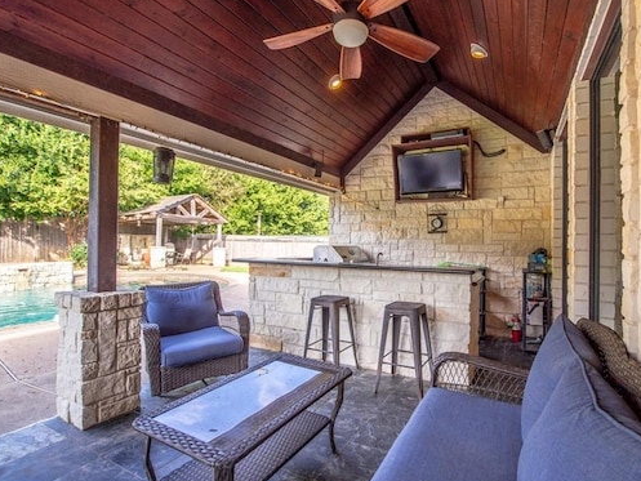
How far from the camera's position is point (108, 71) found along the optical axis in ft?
8.50

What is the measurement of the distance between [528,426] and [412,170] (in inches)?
165

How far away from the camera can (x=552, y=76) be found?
8.84ft

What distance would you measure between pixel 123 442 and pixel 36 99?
2.22 metres

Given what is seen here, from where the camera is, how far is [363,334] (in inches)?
136

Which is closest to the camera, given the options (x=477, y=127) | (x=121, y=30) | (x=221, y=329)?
(x=121, y=30)

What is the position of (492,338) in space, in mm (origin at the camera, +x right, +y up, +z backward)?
(2259, -1284, -4396)

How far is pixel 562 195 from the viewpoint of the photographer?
3.52 metres

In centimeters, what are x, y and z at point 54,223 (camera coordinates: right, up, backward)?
(-768, 49, -1116)

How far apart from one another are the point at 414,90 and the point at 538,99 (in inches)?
76.7

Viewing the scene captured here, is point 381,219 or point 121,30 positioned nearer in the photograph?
point 121,30

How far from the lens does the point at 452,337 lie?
2964 mm

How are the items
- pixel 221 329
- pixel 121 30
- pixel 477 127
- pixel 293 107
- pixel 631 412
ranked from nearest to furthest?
pixel 631 412, pixel 121 30, pixel 221 329, pixel 293 107, pixel 477 127

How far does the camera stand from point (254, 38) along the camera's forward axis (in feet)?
9.67

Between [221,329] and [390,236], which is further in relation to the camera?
[390,236]

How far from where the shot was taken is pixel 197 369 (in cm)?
289

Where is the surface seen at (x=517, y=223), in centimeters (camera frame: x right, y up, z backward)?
(265, 22, -445)

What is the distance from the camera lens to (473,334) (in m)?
3.06

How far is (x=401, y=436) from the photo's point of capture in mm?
1435

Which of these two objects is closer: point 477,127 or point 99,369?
point 99,369

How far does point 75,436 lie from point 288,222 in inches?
537

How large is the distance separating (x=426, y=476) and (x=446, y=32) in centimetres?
339

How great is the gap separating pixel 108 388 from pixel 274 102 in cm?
290
